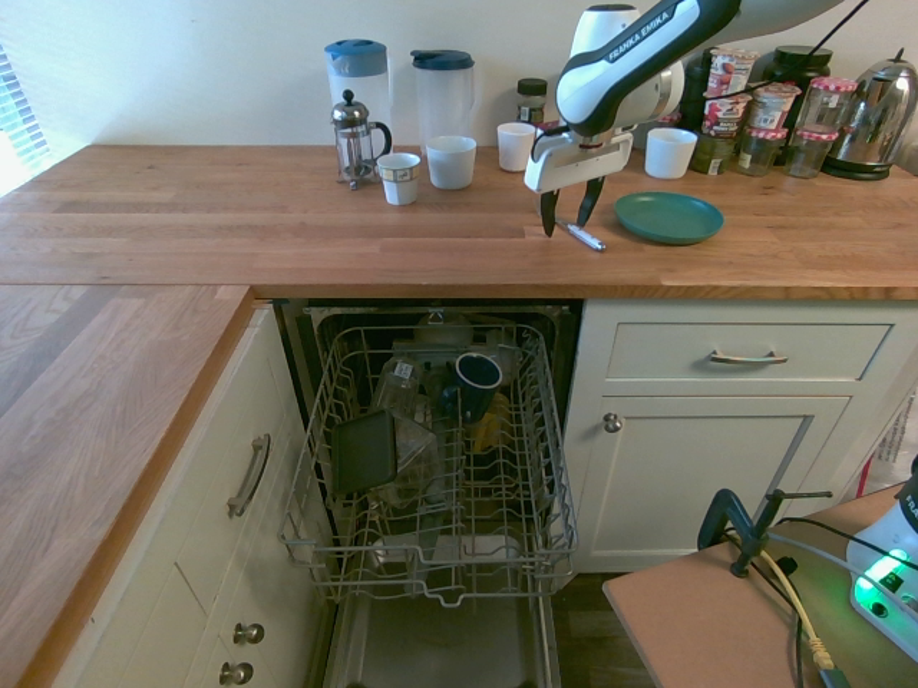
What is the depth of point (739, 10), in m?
0.553
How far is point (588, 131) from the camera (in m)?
0.723
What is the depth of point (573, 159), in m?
0.886
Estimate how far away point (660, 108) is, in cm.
74.4
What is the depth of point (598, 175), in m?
0.938
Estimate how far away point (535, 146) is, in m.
0.844
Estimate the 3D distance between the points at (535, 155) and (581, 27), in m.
0.176
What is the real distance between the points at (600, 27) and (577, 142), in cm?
15.9
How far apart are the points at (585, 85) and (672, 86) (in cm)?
12.9
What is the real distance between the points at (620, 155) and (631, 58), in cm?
30.9
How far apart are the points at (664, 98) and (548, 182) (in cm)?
20.7
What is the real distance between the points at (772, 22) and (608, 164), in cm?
37.8
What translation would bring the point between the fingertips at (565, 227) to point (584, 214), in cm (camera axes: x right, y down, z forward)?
3.4, -2.4, 0.6
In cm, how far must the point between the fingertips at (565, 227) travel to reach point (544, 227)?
5.1
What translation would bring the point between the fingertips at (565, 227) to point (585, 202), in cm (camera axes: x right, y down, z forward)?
3.4, -4.1, -0.7
